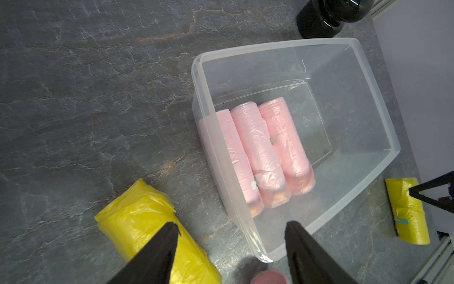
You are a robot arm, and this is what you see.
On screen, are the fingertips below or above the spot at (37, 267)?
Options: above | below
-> above
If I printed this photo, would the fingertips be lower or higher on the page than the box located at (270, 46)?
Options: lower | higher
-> lower
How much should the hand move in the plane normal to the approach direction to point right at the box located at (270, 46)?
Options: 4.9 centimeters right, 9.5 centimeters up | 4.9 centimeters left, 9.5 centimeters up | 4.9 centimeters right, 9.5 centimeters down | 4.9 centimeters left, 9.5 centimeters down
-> 4.9 centimeters right, 9.5 centimeters up
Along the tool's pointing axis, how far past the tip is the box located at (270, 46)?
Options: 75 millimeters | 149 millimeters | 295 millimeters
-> 149 millimeters
